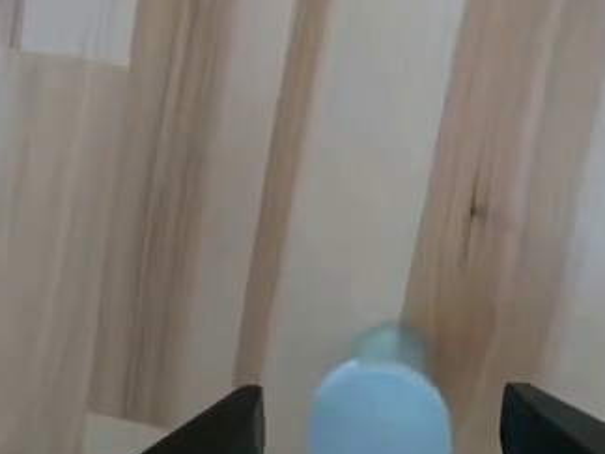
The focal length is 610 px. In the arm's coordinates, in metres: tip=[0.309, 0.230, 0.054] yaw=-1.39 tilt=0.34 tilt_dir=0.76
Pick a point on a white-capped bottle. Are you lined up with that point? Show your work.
White-capped bottle: pixel (379, 434)
Where the gripper would land: (388, 409)
Error right in the image ≈ -0.001 m
Error up in the image ≈ -0.004 m
Image right, in the arm's axes = (cos(yaw), sin(yaw)) = (cos(-1.39), sin(-1.39)) = (0.180, -0.984)
Image up, in the arm's axes = (-sin(yaw), cos(yaw)) = (0.984, 0.180)
Move = error right × image right + error up × image up = -0.001 × (0.180, -0.984) + (-0.004) × (0.984, 0.180) = (-0.004, 0.000) m
New position = tip + move = (0.309, 0.230) + (-0.004, 0.000) = (0.305, 0.230) m
Distance to move = √((-0.004)² + 0.000²) = 0.004 m
Lined up (within 0.02 m)? 0.004 < 0.02, so yes
